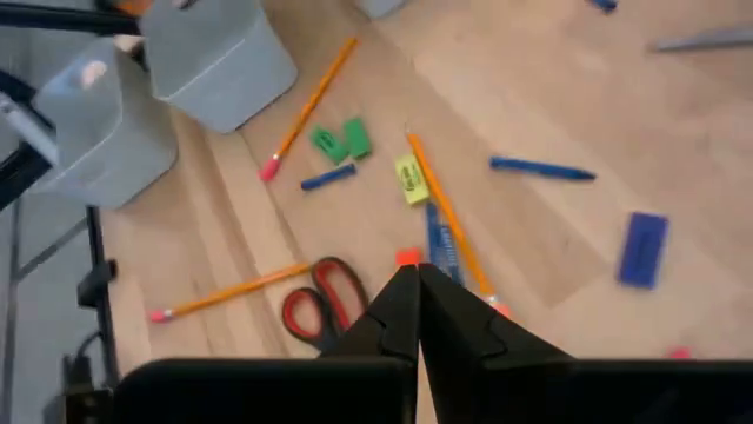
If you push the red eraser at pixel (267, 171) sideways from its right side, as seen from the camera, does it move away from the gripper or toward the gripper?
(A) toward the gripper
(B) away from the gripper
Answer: (B)
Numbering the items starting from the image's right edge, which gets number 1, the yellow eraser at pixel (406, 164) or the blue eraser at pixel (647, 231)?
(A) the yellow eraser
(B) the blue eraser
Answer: (B)
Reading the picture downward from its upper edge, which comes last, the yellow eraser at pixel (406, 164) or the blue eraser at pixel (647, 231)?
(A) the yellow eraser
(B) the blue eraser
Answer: (B)
